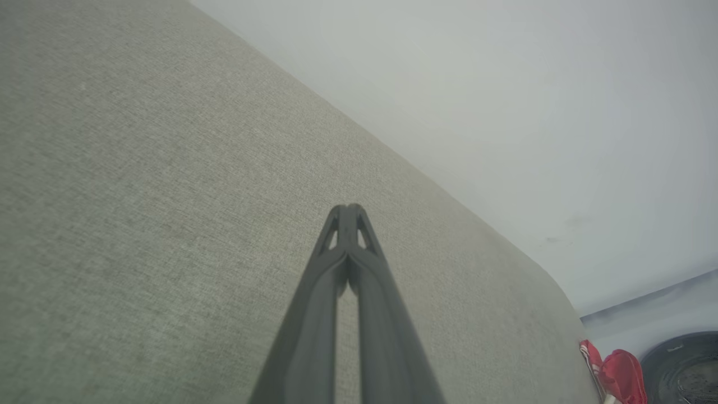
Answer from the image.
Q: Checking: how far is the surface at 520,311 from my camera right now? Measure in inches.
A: I'd estimate 15 inches.
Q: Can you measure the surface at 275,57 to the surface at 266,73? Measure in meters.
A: roughly 0.26 meters
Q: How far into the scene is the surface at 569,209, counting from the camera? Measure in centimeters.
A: About 74 centimeters.
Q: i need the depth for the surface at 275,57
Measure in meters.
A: Looks like 0.58 meters.
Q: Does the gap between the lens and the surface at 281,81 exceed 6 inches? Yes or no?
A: Yes
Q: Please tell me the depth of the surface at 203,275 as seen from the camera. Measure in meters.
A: About 0.16 meters from the camera.
